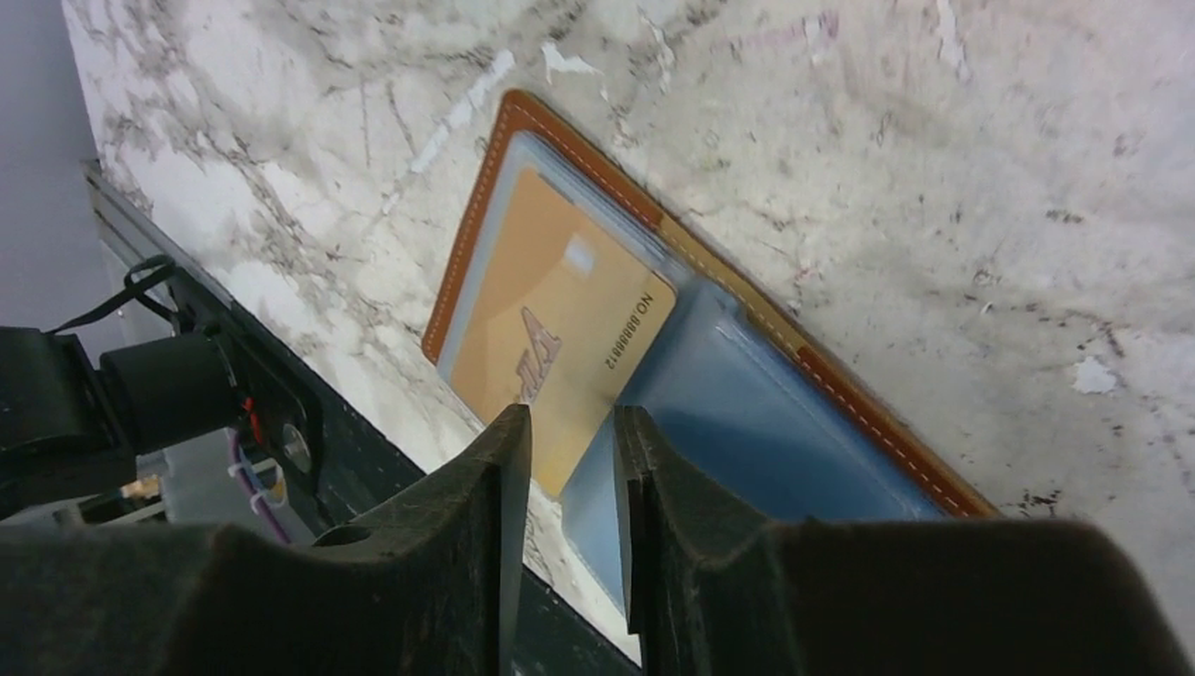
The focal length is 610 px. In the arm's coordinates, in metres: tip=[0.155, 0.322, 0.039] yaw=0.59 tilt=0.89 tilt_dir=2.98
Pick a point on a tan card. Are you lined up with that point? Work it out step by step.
Tan card: at (564, 340)
Spot straight below the gripper: (613, 399)
Gap right in the image ~ -0.016 m
Gap up in the image ~ 0.013 m
Image right, in the arm's axes = (cos(yaw), sin(yaw)) = (cos(0.59), sin(0.59)) = (0.831, 0.556)
Image up, in the arm's axes = (-sin(yaw), cos(yaw)) = (-0.556, 0.831)
Move = gap right * image right + gap up * image up = -0.016 * (0.831, 0.556) + 0.013 * (-0.556, 0.831) = (-0.021, 0.002) m
Target = tip + move = (0.155, 0.322) + (-0.021, 0.002) = (0.134, 0.324) m
Distance to move = sqrt((-0.021)**2 + 0.002**2) = 0.021 m
Lined up (within 0.02 m)? 0.021 >= 0.02, so no
